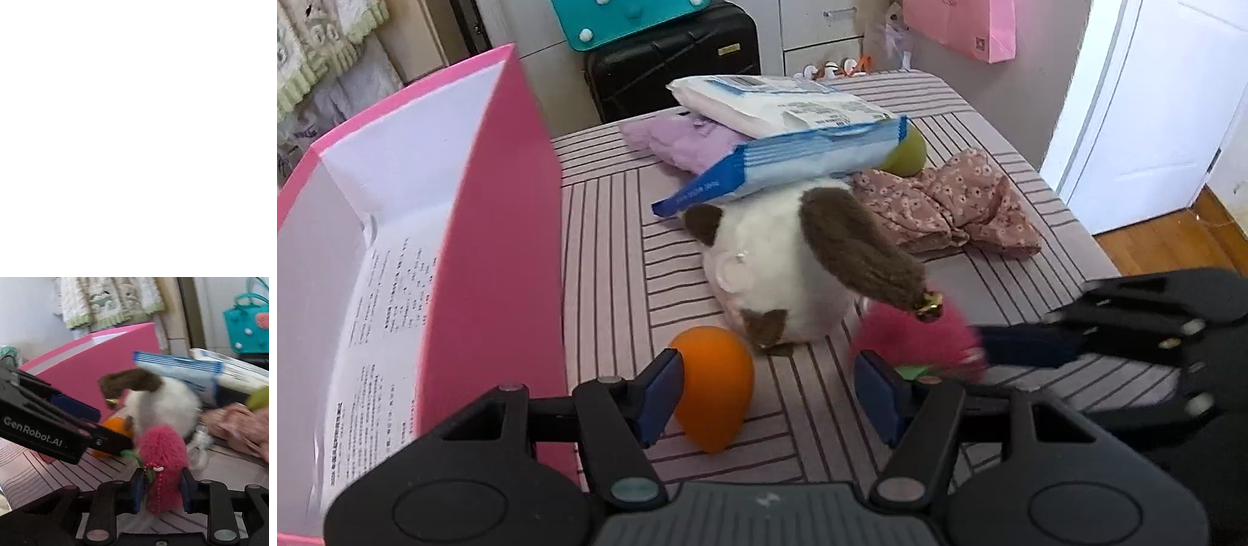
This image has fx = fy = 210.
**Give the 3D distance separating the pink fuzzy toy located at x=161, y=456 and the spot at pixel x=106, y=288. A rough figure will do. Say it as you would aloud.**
one hundred eight centimetres

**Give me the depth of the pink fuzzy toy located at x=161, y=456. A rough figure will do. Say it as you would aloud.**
fourteen centimetres

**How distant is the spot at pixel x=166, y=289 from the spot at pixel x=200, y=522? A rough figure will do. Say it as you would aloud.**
one hundred thirty-two centimetres

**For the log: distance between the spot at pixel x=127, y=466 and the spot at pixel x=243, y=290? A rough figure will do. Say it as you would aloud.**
one hundred two centimetres

